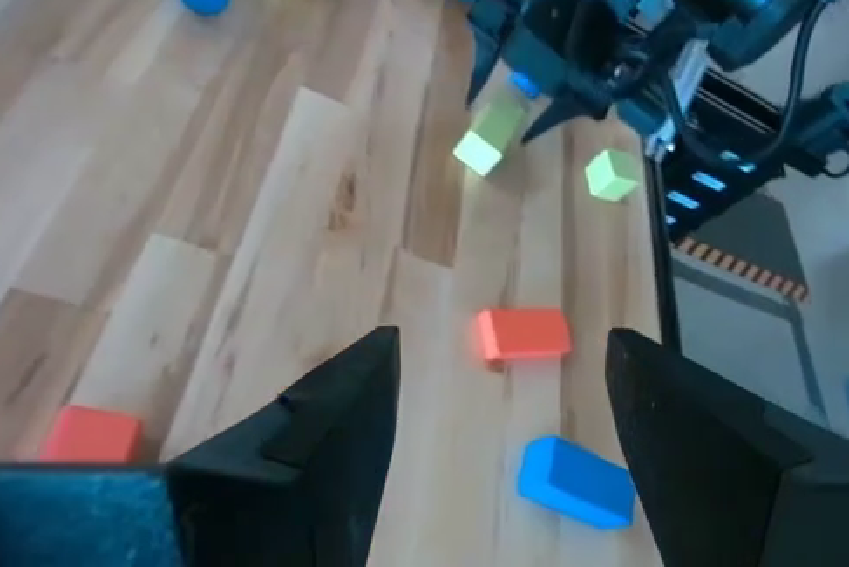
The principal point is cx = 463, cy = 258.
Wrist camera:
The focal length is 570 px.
Input: From the spot where the gripper fingertips meet, where is the red bar? I want three numbers in cm, along the camera axes x right, y up, z backward.
Output: (3.0, -3.0, -26.1)
